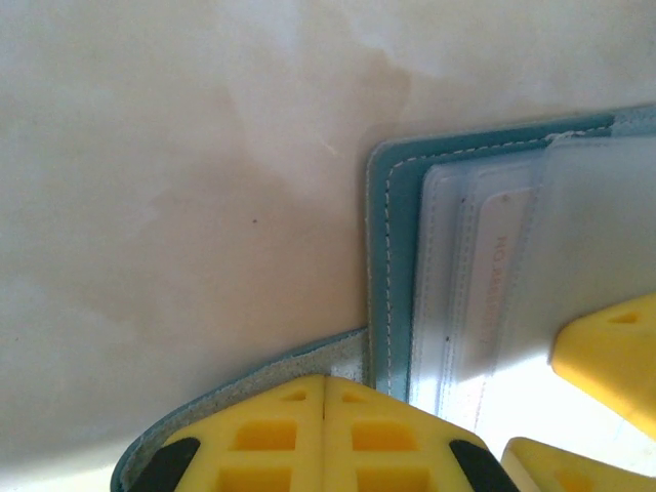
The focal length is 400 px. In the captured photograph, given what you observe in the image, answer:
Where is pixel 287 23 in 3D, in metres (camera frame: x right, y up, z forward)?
(-0.005, 0.035, 0.061)

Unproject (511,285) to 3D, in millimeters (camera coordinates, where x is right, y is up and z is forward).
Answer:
(42, -8, 88)

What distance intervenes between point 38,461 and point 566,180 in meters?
0.120

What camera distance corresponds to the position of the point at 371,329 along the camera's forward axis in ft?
0.288

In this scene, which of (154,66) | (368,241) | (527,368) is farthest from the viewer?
(527,368)

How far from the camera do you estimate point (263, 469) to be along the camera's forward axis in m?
0.060

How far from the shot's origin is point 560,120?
0.275 ft

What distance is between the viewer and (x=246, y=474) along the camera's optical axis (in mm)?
60

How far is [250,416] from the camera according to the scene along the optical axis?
0.073m

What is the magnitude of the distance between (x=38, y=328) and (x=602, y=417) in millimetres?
164

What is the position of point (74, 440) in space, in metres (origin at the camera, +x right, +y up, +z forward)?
(-0.049, -0.038, 0.079)

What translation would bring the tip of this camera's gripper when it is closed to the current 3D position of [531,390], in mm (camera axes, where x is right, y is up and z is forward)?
(57, -4, 16)

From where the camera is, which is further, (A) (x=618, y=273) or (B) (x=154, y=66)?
(A) (x=618, y=273)

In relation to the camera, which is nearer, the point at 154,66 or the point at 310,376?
the point at 154,66

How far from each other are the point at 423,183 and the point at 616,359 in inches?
2.55

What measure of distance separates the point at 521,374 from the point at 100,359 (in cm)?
9.8

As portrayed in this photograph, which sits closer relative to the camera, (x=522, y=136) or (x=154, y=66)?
(x=154, y=66)

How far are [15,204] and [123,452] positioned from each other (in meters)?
0.055

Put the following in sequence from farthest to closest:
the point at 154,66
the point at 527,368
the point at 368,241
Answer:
1. the point at 527,368
2. the point at 368,241
3. the point at 154,66

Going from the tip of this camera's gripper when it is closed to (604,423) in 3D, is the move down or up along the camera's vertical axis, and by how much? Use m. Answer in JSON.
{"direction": "down", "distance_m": 0.026}

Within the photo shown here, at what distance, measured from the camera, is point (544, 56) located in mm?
78

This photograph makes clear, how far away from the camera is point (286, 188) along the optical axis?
7.2 centimetres

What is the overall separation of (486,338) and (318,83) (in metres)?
0.067

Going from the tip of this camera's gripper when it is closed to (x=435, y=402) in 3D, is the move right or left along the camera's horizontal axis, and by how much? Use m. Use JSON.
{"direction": "right", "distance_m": 0.027}

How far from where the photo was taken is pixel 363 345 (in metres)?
0.091

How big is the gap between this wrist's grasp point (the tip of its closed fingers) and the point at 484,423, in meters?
0.048

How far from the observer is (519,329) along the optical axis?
0.095 meters
